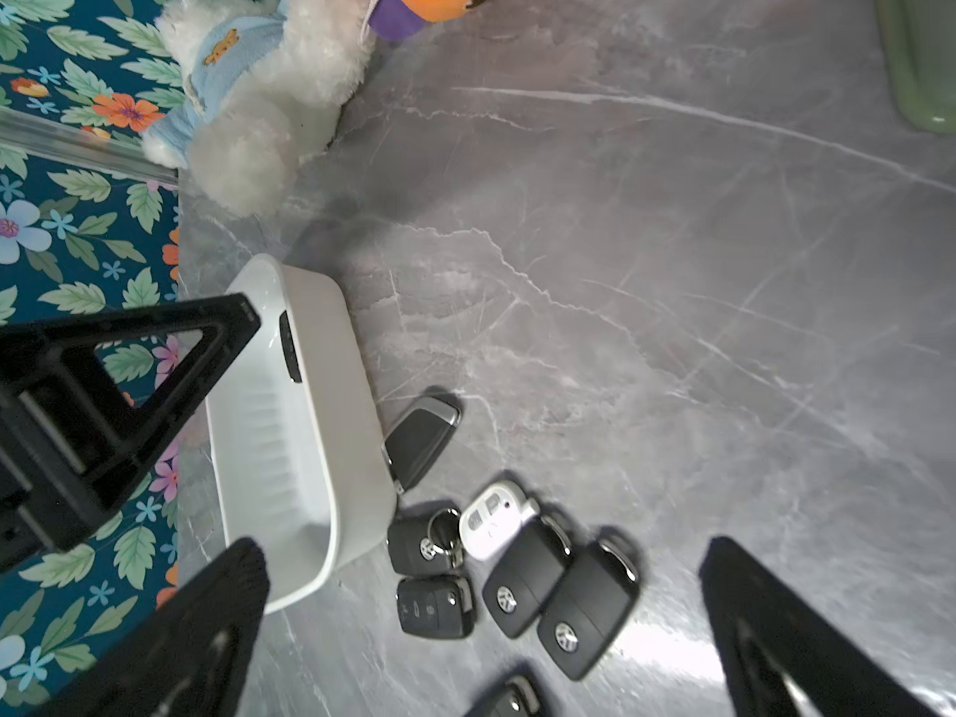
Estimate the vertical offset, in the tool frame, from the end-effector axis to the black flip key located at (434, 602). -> down by 7.9 inches
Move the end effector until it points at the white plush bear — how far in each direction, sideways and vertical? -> left by 6.3 inches, up by 3.7 inches
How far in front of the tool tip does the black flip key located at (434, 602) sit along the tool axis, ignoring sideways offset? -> approximately 4.6 inches
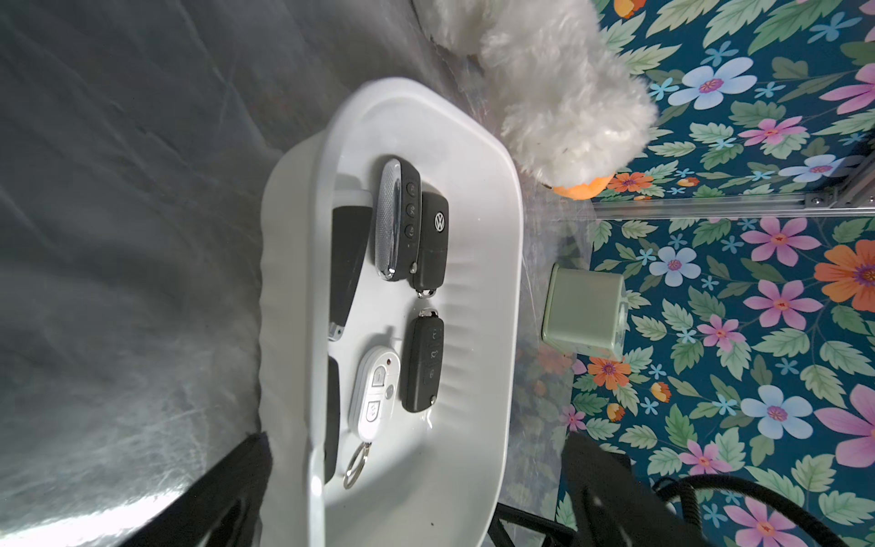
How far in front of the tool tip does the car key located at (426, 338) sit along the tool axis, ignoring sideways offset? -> approximately 4.3 inches
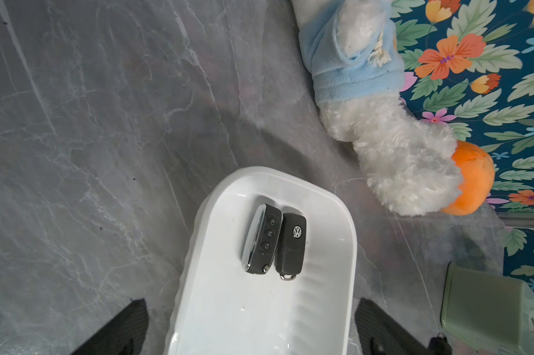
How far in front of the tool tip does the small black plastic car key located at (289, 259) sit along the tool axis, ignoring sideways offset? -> approximately 4.6 inches
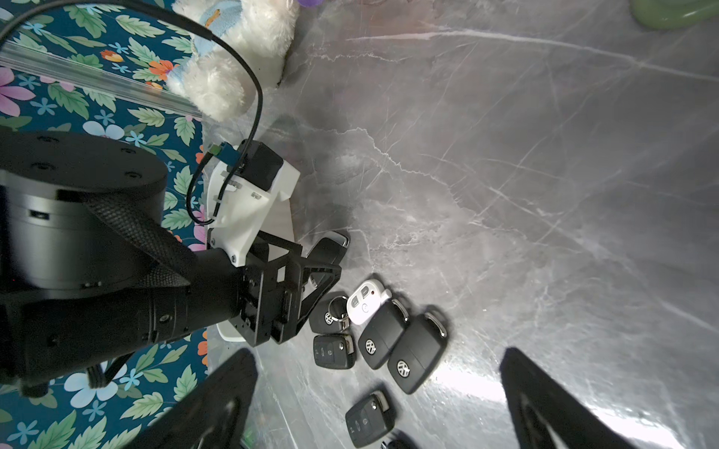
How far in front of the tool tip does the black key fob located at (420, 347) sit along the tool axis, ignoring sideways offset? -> approximately 3.2 inches
